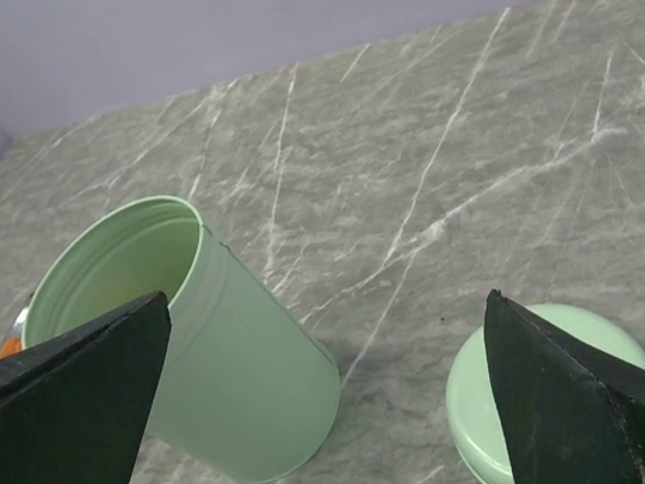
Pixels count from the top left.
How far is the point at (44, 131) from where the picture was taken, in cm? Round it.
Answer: About 87 cm
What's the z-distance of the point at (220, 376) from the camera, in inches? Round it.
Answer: About 11 in
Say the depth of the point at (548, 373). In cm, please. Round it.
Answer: About 10 cm
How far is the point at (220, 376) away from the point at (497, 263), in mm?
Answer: About 197 mm
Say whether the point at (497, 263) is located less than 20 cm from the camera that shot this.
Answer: No
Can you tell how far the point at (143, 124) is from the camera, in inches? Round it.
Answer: About 29 in
